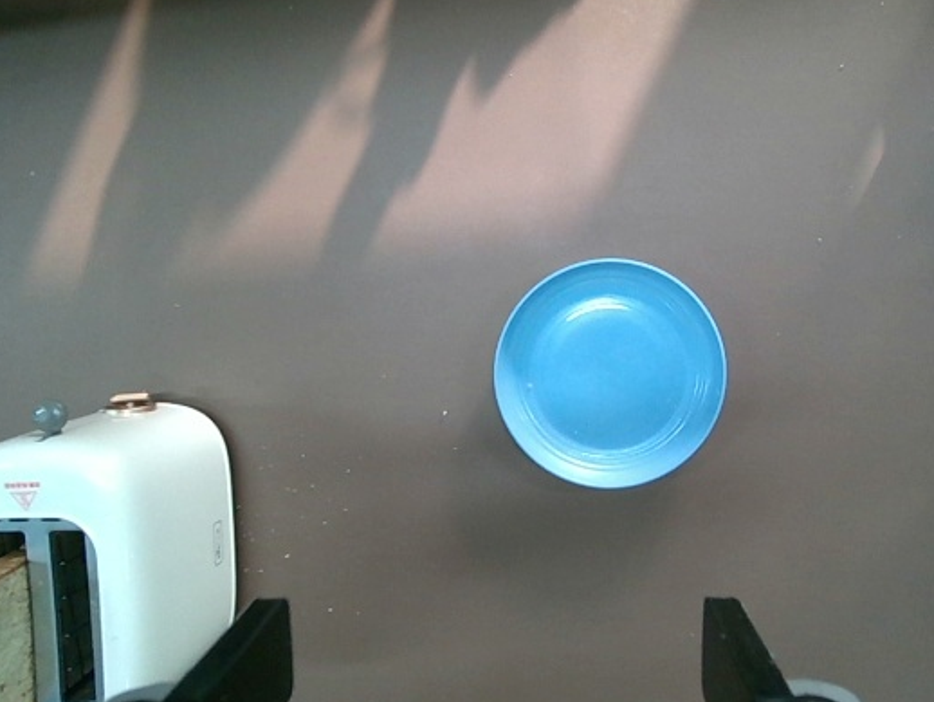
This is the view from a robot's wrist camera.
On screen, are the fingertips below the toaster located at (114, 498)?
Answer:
Yes
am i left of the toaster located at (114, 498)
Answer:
No
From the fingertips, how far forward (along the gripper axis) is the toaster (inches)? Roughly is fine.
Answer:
12
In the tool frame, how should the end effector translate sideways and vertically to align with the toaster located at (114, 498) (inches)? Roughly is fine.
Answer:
11 left, 3 down
